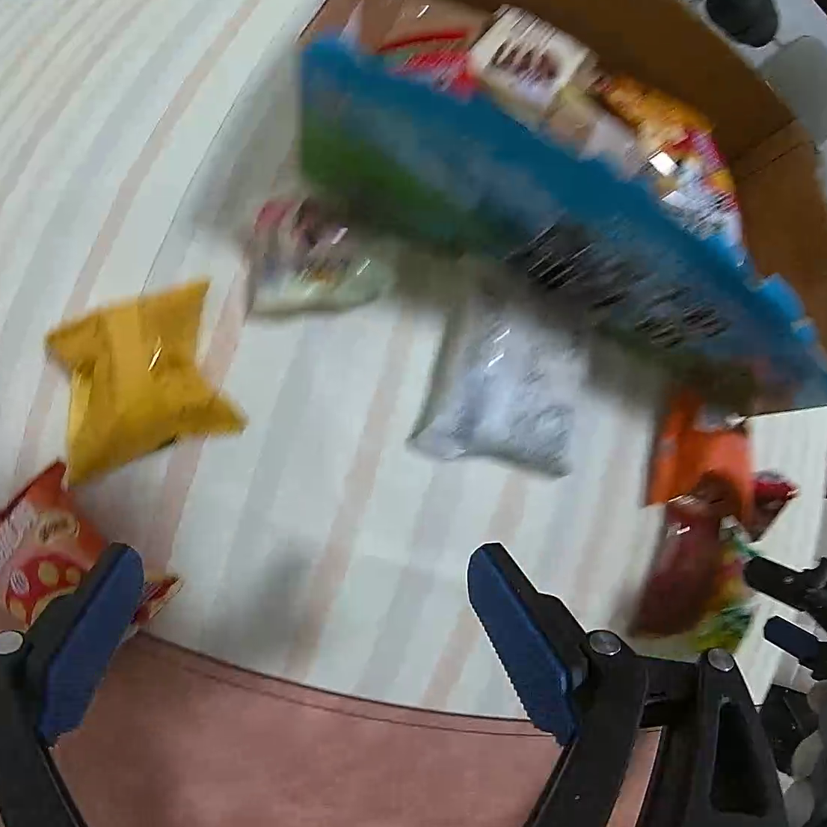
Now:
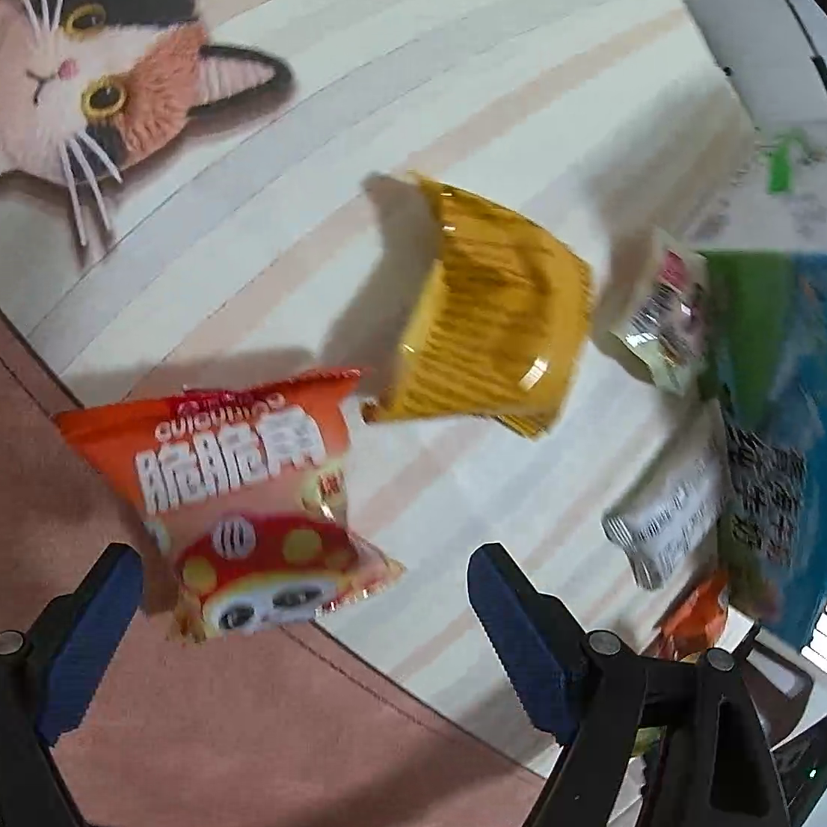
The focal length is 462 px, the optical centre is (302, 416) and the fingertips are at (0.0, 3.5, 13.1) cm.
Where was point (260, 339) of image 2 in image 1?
[37, 471]
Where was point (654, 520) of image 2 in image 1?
[464, 413]
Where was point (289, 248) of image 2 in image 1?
[28, 417]
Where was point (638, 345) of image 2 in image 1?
[280, 298]
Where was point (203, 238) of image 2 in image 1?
out of view
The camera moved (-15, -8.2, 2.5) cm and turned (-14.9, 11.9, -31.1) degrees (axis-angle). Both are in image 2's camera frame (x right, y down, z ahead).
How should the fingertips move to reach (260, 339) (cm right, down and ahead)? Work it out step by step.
Match in image 1: (37, 471)
Lens distortion: too large to triangulate
Depth ≈ 15.2 cm
Right of the camera = (x − centre x) × depth ÷ focal length = (260 − 302) × 15.2 ÷ 462 = -1.4 cm
Down from the camera = (y − centre y) × depth ÷ focal length = (339 − 416) × 15.2 ÷ 462 = -2.5 cm
From the fingertips = (right, down, depth) − fingertips = (-1.4, -2.5, 15.2) − (0.0, 3.5, 13.1) = (-1.4, -6.0, 2.1) cm
Would the fingertips close on that exact spot? no
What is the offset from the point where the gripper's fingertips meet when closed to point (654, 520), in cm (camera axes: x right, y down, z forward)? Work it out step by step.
Match in image 1: (464, 413)
Lens distortion: too large to triangulate
Depth ≈ 18.5 cm
Right of the camera ≈ 18.5 cm
Down from the camera ≈ 5.5 cm
From the fingertips = (right, down, depth) − fingertips = (18.5, 5.5, 18.5) − (0.0, 3.5, 13.1) = (18.5, 2.0, 5.4) cm
Would the fingertips close on that exact spot? no
